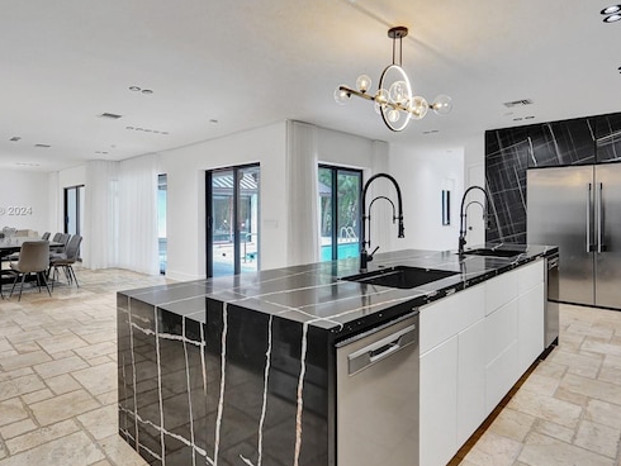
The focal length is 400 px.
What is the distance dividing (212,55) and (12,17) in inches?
54.2

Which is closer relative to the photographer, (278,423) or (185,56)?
(278,423)

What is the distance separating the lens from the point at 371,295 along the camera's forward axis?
176 cm

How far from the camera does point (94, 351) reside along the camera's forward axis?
12.1 ft

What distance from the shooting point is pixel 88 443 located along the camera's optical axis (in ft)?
7.49

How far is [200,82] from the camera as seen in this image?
3.84 m

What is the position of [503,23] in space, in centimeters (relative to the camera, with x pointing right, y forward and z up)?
(132, 283, 145)

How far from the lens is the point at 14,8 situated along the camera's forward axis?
2.30 m

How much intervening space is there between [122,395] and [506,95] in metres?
4.69

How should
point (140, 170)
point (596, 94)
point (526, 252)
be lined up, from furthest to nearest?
point (140, 170)
point (596, 94)
point (526, 252)

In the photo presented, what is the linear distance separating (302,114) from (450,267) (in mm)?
3286

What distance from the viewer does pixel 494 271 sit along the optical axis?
257 cm

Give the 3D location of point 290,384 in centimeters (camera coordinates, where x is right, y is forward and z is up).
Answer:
(-7, 139, -51)

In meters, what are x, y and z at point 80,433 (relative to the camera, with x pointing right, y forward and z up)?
(-1.39, 2.38, -1.20)

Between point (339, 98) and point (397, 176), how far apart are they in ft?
18.5

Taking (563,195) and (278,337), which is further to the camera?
(563,195)

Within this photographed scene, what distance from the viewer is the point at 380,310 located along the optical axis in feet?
5.01

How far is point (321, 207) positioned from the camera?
6.82m

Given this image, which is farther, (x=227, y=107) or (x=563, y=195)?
(x=563, y=195)

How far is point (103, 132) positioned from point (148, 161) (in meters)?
2.24

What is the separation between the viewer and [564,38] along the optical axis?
311 cm

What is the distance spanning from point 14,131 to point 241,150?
3499 mm

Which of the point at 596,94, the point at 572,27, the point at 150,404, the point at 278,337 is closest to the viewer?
the point at 278,337
